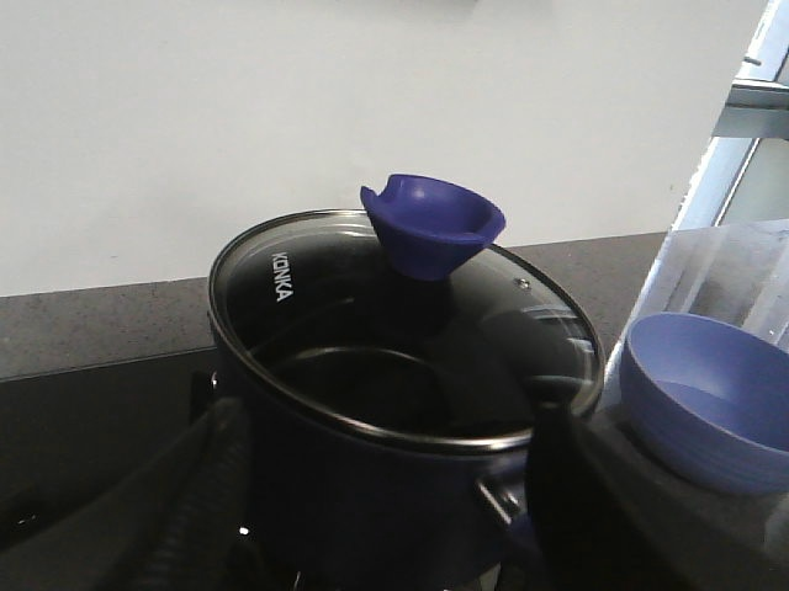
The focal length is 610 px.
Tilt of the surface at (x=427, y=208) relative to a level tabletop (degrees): 35°
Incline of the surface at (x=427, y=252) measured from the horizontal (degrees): 59°
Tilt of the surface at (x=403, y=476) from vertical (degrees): 3°
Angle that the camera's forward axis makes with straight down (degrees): 57°
